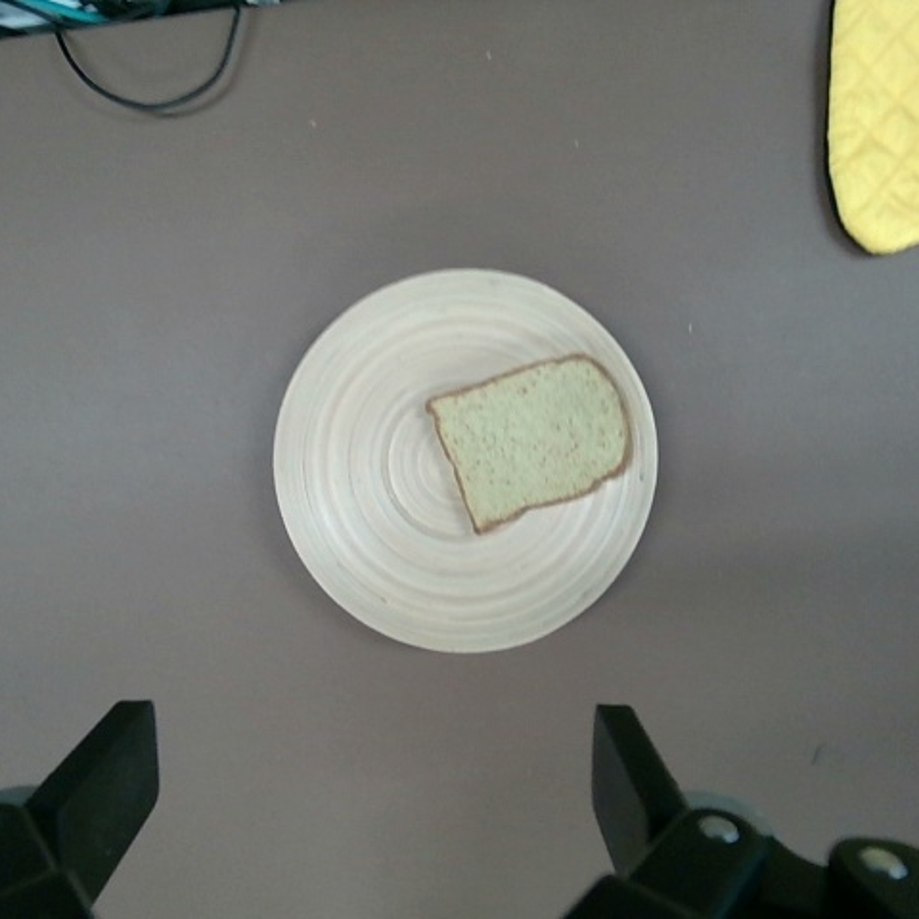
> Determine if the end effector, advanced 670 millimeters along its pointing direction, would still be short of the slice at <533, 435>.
nope
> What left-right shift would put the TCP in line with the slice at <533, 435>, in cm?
right by 9.8 centimeters
